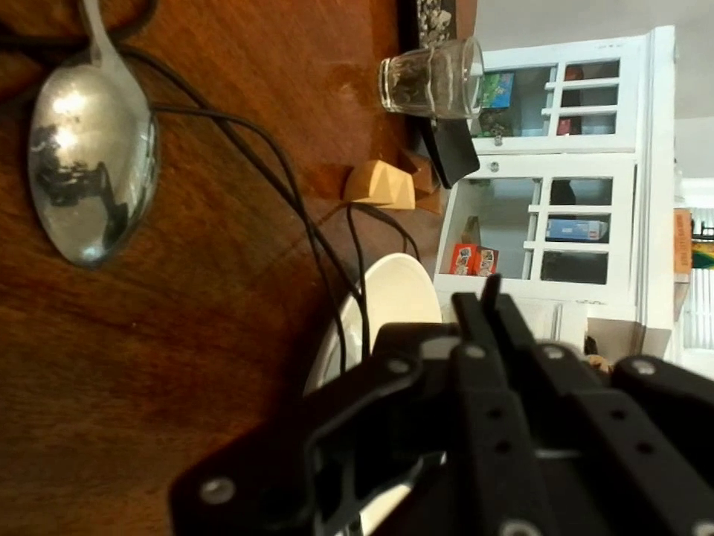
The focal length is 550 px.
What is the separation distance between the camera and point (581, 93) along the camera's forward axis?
2225 millimetres

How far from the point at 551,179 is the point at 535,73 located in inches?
24.66

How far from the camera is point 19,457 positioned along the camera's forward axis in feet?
0.54

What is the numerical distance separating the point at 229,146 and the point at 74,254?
0.09m

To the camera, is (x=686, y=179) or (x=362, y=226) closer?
(x=362, y=226)

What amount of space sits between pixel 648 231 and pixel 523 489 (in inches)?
77.34

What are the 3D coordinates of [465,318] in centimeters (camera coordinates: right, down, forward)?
(3.0, 1.4, 14.8)

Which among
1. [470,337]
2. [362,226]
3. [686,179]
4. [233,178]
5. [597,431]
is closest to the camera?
[597,431]

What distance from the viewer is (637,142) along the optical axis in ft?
6.49

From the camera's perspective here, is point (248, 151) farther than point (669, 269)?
No

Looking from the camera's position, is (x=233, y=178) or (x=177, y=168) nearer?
(x=177, y=168)

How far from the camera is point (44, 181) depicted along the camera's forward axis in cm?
16.2

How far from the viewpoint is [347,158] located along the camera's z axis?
0.35 metres

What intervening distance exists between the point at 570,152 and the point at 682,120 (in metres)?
0.90

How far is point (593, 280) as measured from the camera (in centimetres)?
181.9

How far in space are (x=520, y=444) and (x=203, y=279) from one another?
17.0 centimetres

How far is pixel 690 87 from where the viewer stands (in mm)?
2350

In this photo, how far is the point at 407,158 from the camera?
415 millimetres

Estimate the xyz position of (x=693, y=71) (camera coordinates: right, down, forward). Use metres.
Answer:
(1.429, -0.833, 2.263)

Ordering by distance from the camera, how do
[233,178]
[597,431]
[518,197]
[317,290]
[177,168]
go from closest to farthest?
[597,431] < [177,168] < [233,178] < [317,290] < [518,197]

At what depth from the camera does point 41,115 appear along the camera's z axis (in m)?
0.16

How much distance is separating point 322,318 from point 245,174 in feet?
0.36

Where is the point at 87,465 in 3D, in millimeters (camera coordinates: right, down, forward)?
(-89, 66, 185)
